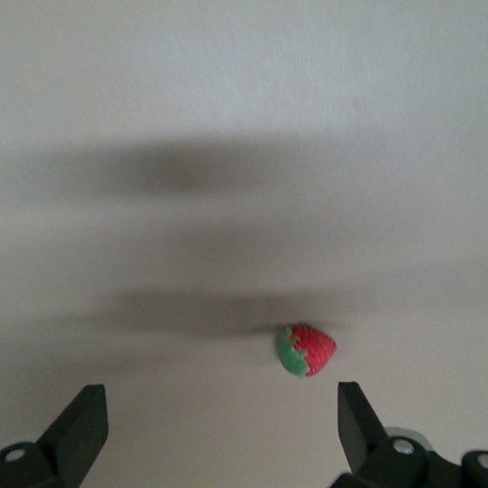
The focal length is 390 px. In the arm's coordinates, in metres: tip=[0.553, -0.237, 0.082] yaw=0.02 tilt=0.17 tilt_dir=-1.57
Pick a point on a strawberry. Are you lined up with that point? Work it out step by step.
Strawberry: at (305, 348)
Going straight down, the gripper lands at: (230, 303)
Offset right in the picture ≈ 0.046 m
Offset up in the picture ≈ -0.024 m
Picture right, in the arm's axes = (cos(yaw), sin(yaw)) = (cos(0.02), sin(0.02)) = (1.000, 0.020)
Picture up, in the arm's axes = (-sin(yaw), cos(yaw)) = (-0.020, 1.000)
Move = offset right * picture right + offset up * picture up = 0.046 * (1.000, 0.020) + (-0.024) * (-0.020, 1.000) = (0.046, -0.023) m
New position = tip + move = (0.553, -0.237) + (0.046, -0.023) = (0.599, -0.260) m
Length of the move = sqrt(0.046^2 + (-0.023)^2) = 0.051 m
Lined up (within 0.02 m)? 0.051 >= 0.02, so no
